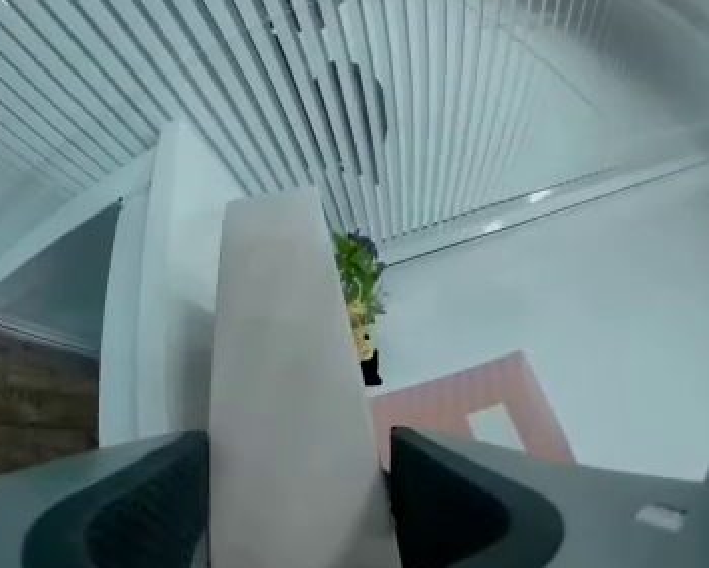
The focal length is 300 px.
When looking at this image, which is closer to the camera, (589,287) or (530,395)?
(530,395)

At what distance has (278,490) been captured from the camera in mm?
84

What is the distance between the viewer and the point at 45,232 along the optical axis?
245mm

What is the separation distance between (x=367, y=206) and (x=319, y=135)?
0.640 feet

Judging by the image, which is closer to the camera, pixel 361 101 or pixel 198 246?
pixel 198 246

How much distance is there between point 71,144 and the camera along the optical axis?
0.224 meters

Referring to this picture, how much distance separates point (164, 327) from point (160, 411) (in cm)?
4.9

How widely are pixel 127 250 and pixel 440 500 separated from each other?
0.251 meters

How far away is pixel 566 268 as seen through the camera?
2.942ft

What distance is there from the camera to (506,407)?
402mm

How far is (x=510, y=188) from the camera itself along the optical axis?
0.638m

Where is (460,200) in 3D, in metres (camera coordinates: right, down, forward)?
(0.222, -0.172, 0.617)

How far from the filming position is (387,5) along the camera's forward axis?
0.238 metres

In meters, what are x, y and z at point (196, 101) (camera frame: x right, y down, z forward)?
(-0.162, -0.194, 0.264)

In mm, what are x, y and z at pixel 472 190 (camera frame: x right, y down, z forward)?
(241, -187, 593)

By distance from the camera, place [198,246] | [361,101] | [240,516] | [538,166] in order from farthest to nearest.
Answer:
[538,166] > [361,101] > [198,246] > [240,516]

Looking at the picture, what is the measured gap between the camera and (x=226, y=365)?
0.340ft

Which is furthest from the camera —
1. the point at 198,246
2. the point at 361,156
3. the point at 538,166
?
the point at 538,166

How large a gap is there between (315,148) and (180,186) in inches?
8.50

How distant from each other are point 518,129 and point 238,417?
1.848ft

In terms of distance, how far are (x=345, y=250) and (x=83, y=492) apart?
0.431 m

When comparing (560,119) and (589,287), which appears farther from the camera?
(589,287)

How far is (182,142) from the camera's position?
24.1 cm
